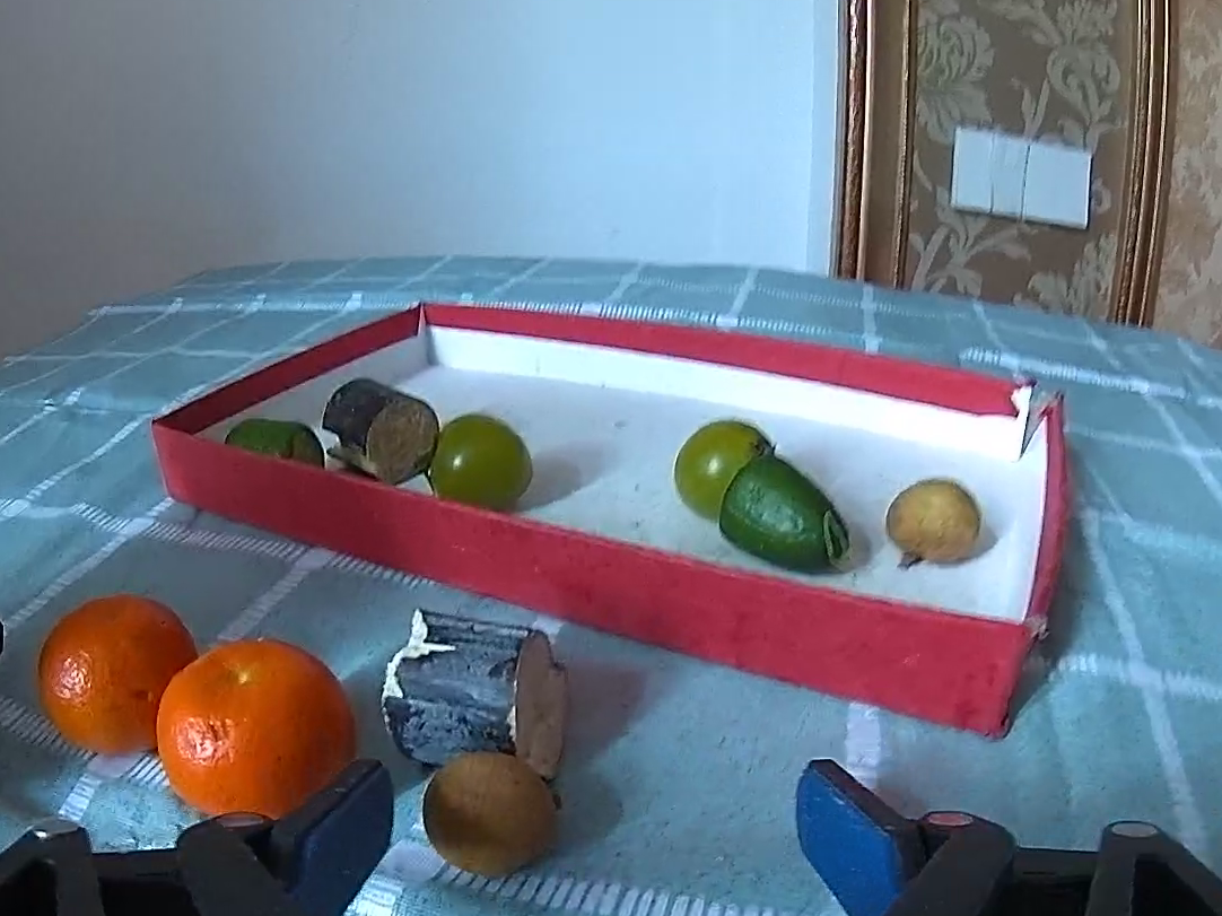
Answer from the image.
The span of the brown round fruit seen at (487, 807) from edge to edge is 2.6 cm.
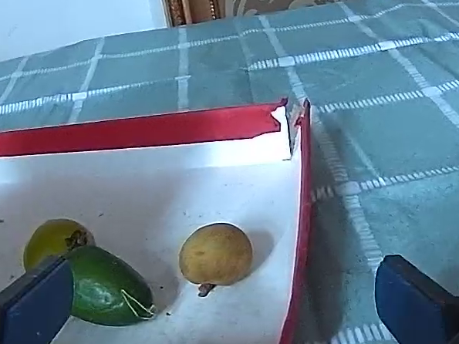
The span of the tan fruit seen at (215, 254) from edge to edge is 3.1 cm.
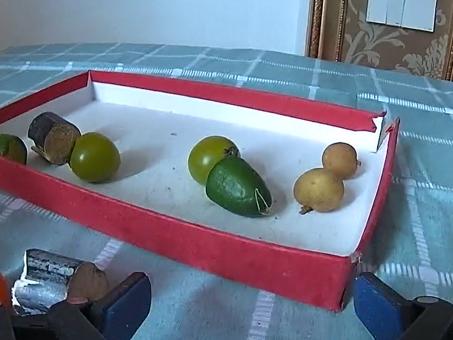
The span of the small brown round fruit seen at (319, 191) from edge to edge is 3.1 cm.
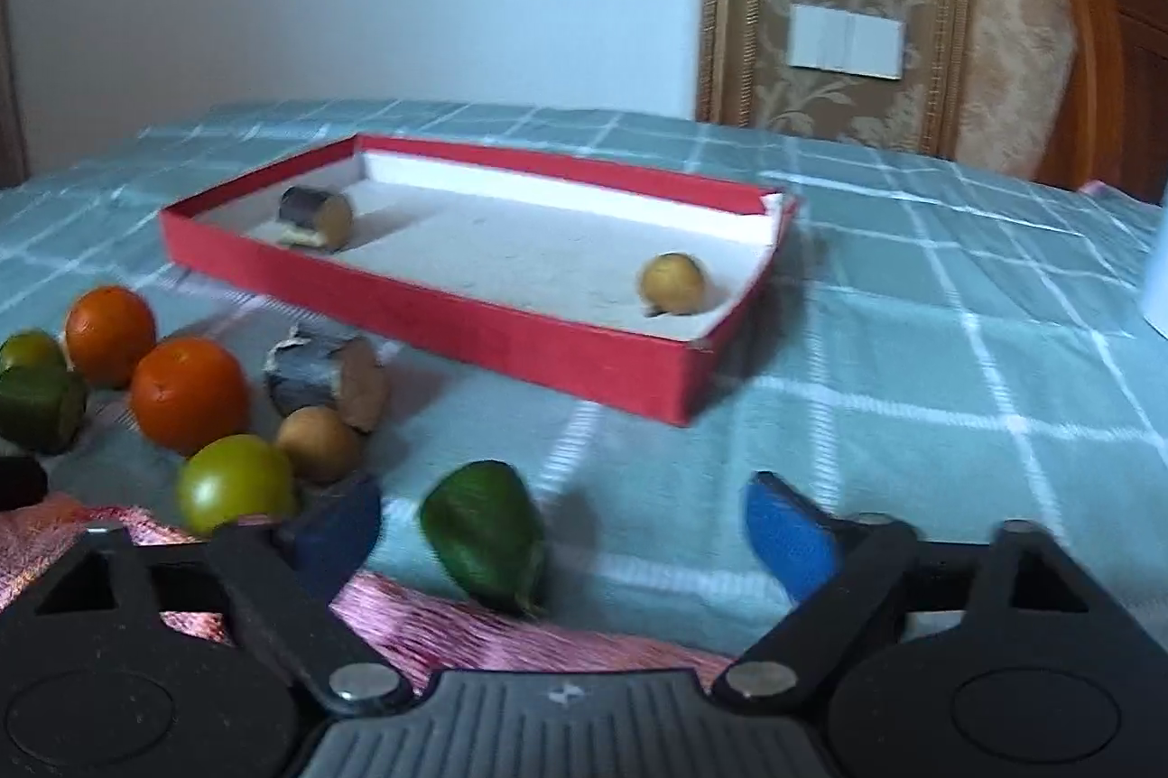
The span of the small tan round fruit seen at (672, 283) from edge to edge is 3.0 cm.
